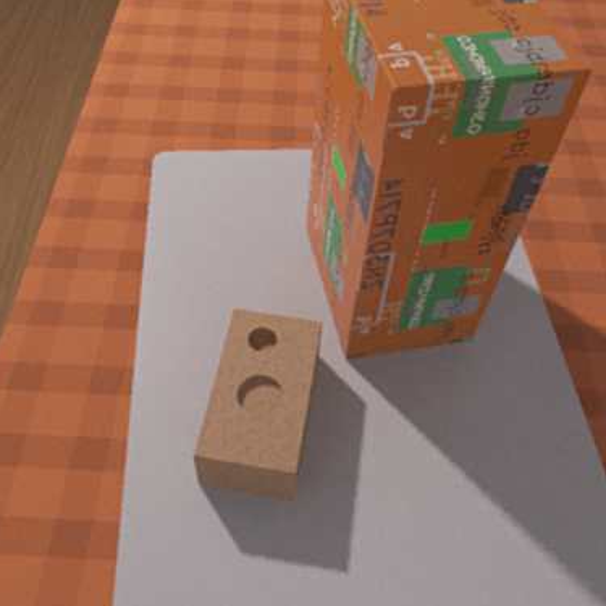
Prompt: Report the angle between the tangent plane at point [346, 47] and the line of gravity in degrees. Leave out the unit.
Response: 0

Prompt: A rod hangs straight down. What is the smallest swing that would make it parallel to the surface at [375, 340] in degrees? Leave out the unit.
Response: 0

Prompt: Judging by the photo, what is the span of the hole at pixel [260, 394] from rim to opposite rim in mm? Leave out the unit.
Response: 23

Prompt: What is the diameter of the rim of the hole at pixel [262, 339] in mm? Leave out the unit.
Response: 15

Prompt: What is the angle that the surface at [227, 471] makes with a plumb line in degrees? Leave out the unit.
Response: 1

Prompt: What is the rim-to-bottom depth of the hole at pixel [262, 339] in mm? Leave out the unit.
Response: 7

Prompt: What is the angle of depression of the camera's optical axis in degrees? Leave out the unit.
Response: 52

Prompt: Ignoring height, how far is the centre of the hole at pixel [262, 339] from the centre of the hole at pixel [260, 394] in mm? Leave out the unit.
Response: 33

